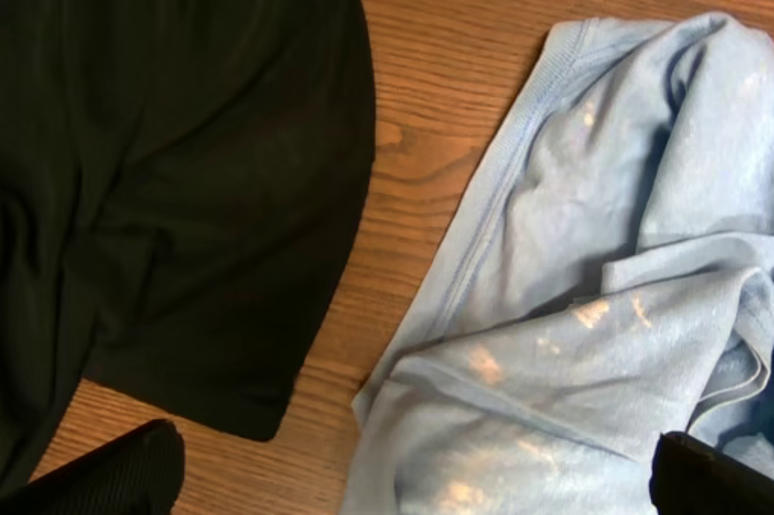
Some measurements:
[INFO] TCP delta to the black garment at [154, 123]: 5.1 inches left, 1.3 inches up and 6.9 inches forward.
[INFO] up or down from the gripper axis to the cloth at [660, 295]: Down.
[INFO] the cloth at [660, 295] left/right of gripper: Right.
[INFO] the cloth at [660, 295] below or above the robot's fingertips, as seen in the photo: Above.
